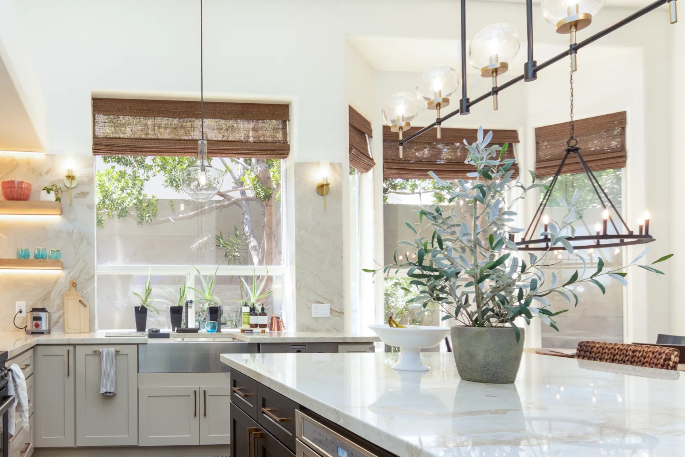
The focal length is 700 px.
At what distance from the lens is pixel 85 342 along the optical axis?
4.81m

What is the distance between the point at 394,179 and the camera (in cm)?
673

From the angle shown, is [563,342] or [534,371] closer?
[534,371]

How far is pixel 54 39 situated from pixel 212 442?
3.27 m

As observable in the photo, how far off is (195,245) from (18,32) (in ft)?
7.54

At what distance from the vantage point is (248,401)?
9.23 ft

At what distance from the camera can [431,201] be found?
23.0 ft

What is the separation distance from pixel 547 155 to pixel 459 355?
5067 mm

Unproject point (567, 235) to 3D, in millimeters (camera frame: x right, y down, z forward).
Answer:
(593, 19, 1881)

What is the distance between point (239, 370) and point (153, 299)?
10.1 feet

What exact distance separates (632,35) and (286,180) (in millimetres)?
3235

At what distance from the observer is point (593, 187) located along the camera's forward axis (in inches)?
201

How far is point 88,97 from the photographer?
5397 millimetres

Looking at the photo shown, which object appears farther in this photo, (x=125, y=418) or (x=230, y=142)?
(x=230, y=142)

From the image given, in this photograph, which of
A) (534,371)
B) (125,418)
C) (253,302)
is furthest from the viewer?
(253,302)

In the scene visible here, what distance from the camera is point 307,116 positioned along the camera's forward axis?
18.7 ft

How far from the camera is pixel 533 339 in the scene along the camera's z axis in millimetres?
6583

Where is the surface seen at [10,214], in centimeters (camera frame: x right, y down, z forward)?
(-247, -10, 516)

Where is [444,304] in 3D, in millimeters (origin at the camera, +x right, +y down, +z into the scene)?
(300, 225, 2096)

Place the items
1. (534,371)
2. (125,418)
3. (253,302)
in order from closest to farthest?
(534,371) → (125,418) → (253,302)

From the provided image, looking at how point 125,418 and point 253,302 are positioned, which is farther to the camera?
point 253,302

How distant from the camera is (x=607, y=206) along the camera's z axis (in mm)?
5546

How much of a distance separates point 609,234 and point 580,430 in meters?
4.71
